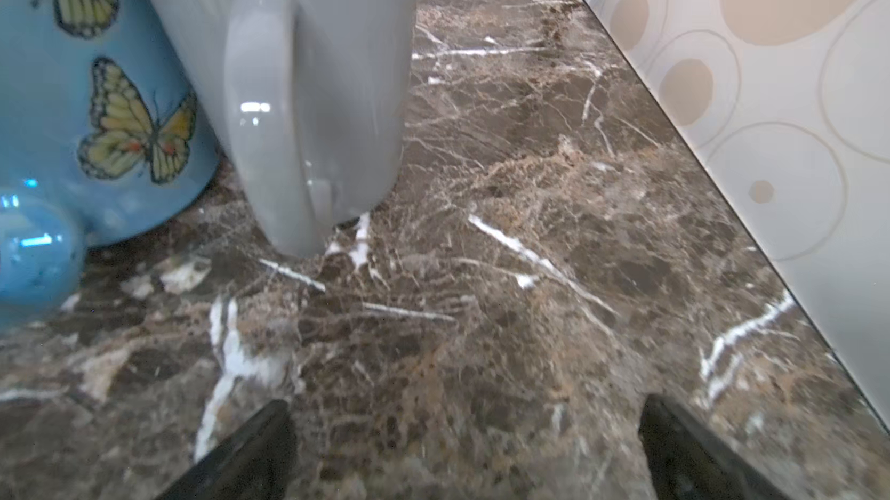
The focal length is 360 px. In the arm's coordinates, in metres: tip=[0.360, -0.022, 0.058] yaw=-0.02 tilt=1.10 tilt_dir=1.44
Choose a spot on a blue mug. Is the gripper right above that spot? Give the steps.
Blue mug: pixel (58, 78)
Going straight down, the gripper lands at: (437, 436)
Gap right in the picture ≈ -0.113 m
Gap up in the picture ≈ 0.068 m
Picture right, in the arm's axes = (cos(yaw), sin(yaw)) = (cos(-0.02), sin(-0.02)) = (1.000, -0.020)
Picture up, in the arm's axes = (-sin(yaw), cos(yaw)) = (0.020, 1.000)
Move = gap right × picture right + gap up × picture up = -0.113 × (1.000, -0.020) + 0.068 × (0.020, 1.000) = (-0.112, 0.070) m
New position = tip + move = (0.360, -0.022) + (-0.112, 0.070) = (0.248, 0.048) m
Length of the move = √((-0.112)² + 0.070²) = 0.132 m
Lined up (within 0.02 m)? 0.132 ≥ 0.02, so no
